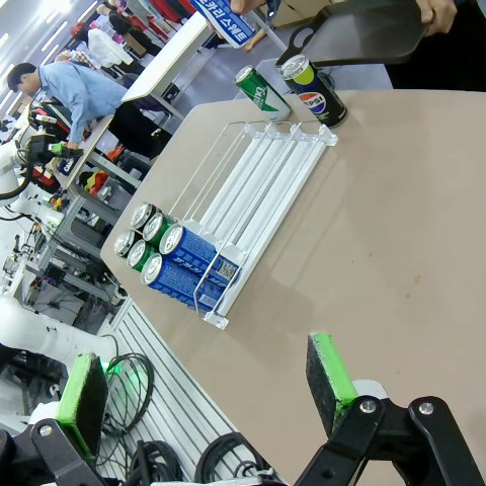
So how far away from us is the tray at <351, 30> in this picture, in centimeters?

67 centimetres

Say the depth of the blue can at <183, 247>. I need it in centimeters.

53 centimetres

If you measured the blue can at <183, 247> with a tape, what would you get along its longest side, in centimeters?

13 centimetres

What does the blue can at <183, 247> measure across, in centimeters?

5 centimetres

